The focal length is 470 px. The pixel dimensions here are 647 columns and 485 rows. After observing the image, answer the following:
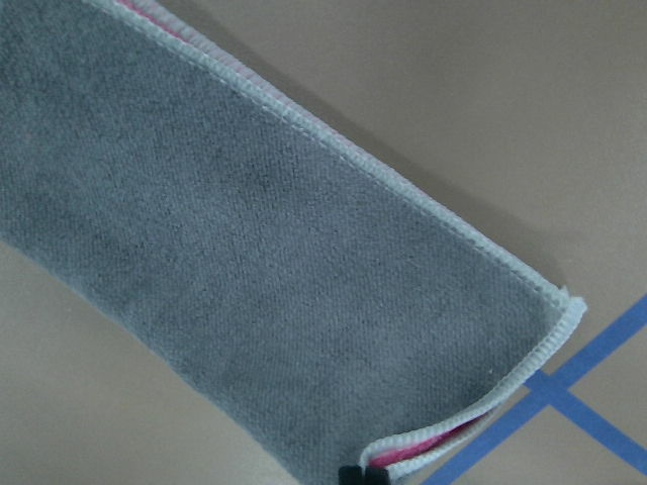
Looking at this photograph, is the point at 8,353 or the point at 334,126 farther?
the point at 8,353

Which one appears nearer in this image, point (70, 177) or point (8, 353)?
point (70, 177)

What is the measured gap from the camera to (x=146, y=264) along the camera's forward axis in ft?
0.640

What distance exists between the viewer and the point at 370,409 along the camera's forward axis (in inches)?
7.48

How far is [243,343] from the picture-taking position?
0.197m

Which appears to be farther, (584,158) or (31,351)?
(31,351)

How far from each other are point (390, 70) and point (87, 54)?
0.115m

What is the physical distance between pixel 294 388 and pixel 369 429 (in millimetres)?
35

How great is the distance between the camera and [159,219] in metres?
0.191

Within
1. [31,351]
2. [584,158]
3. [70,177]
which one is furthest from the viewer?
[31,351]

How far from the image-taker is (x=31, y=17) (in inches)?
6.86

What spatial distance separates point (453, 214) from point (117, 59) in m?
0.140

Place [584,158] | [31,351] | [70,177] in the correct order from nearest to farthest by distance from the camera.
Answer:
[584,158] → [70,177] → [31,351]

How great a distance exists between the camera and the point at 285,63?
173 millimetres

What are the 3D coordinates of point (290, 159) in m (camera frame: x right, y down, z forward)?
(-0.013, -0.031, 0.178)

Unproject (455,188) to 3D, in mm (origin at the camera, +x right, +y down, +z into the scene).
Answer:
(51, -20, 180)

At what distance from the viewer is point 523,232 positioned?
0.598ft

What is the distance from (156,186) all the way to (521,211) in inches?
5.68

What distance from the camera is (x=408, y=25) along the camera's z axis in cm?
16.4

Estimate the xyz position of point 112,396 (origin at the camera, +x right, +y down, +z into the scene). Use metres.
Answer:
(-0.106, 0.079, 0.235)

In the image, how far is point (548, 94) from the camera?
0.543 ft

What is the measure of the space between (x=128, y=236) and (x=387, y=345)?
11.5 cm

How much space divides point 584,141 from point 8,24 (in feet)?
0.720
